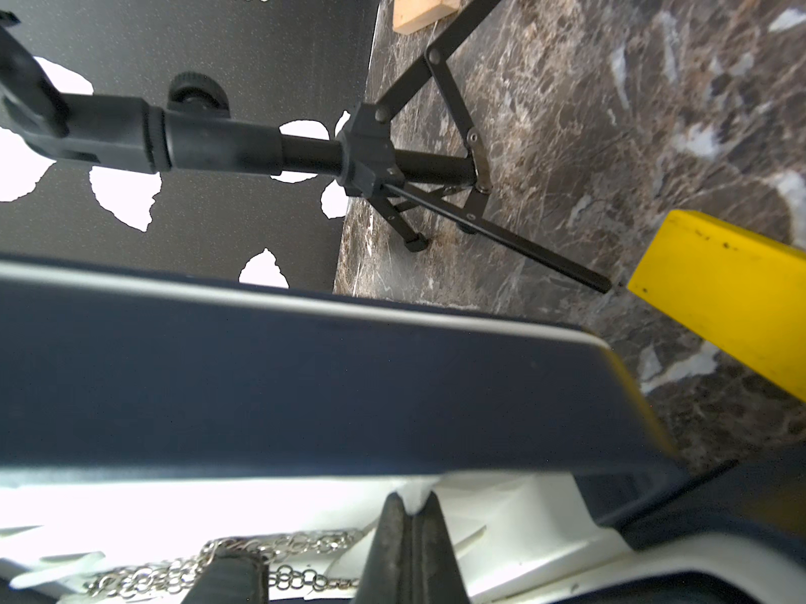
[request] Is the target, the black folding tripod stand at (117, 133), left or right of where the fingers are?
Options: right | left
[reply] left
[request] What is the remaining forward travel for the fingers to reach the black folding tripod stand at (117, 133)?
Options: 6 cm | 2 cm | 4 cm
[reply] 6 cm
[request] What about the yellow block at (792, 313), within 20 cm of the jaw tips?
Options: Yes | No
[reply] Yes
[request] Looking through the gripper camera, what's the vertical distance between the gripper's aim line and the black folding tripod stand at (117, 133)?
Options: 9 cm down | 9 cm up
[reply] 9 cm up
